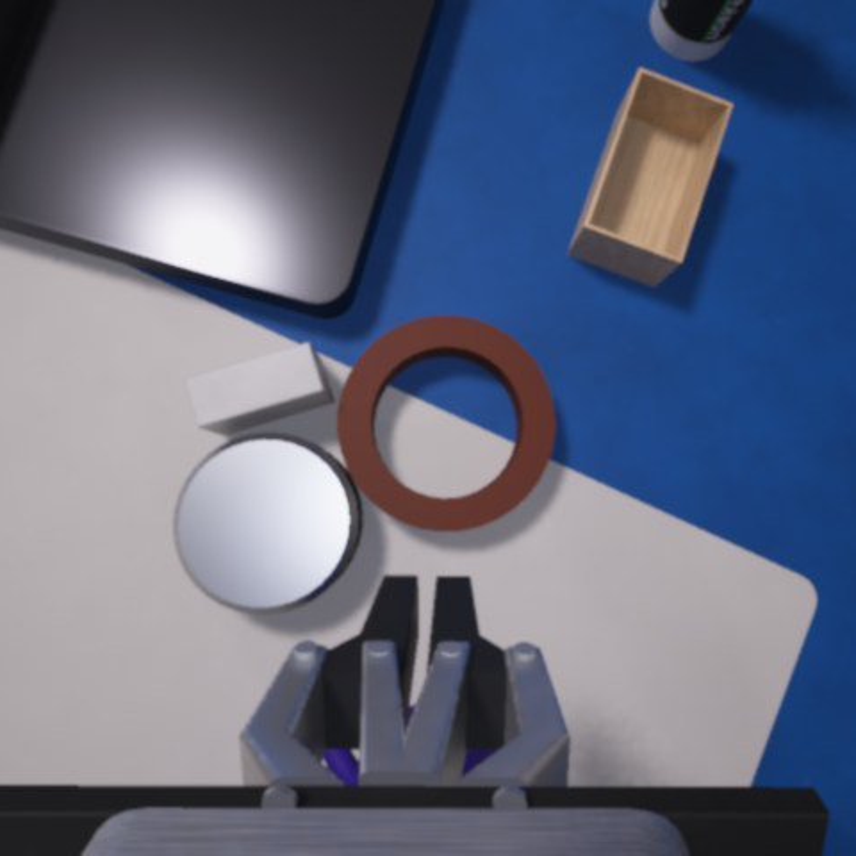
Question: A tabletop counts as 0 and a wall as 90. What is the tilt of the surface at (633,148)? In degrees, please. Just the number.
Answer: 0

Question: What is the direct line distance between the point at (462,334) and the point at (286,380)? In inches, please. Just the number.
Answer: 3.5

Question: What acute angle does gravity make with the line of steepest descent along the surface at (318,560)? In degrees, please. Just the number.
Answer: 90

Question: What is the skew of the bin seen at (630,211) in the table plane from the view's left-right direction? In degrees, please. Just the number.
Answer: 70

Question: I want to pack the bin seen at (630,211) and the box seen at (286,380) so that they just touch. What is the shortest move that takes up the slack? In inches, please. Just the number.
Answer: 5.8

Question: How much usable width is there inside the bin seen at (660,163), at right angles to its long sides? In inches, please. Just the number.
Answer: 1.9

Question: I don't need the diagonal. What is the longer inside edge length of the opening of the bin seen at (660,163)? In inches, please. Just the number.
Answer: 3.5

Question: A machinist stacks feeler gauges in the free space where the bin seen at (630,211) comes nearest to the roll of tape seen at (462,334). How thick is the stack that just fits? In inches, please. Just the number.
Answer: 2.5

